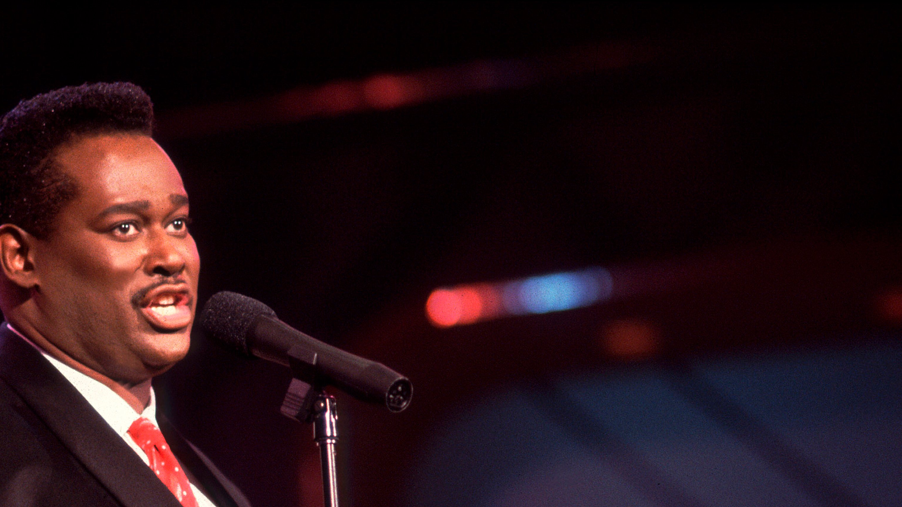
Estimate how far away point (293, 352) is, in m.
7.547
